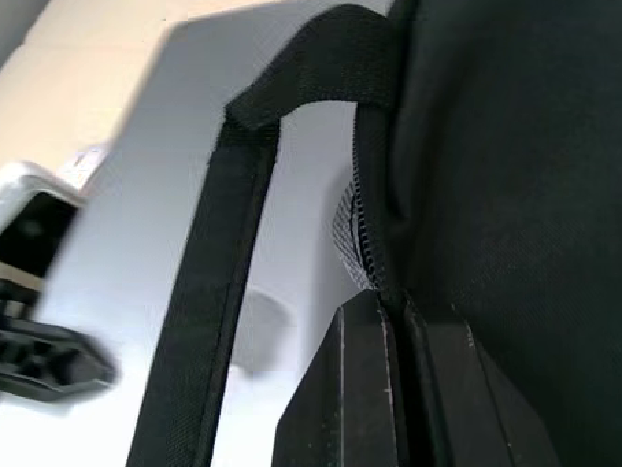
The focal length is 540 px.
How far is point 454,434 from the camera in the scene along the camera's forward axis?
6.0 cm

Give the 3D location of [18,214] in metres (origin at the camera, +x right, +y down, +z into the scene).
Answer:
(-0.128, -0.008, 0.242)

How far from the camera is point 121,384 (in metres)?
0.187

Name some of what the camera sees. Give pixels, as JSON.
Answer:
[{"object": "zipper", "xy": [369, 240]}]

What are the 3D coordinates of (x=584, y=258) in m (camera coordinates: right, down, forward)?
(0.054, 0.005, 0.103)

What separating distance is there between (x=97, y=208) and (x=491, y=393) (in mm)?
218

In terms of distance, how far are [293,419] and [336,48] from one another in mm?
79

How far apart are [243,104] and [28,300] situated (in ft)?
0.552

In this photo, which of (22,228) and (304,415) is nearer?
(304,415)

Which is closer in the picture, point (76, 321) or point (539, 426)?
point (539, 426)

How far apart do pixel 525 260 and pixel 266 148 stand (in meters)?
0.058

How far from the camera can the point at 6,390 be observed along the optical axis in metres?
0.207

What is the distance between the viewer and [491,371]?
2.69 inches

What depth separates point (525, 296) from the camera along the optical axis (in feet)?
0.329

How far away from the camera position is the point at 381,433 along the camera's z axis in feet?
0.199

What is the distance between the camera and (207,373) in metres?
0.092

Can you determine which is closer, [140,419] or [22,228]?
[140,419]

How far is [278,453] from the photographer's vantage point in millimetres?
61
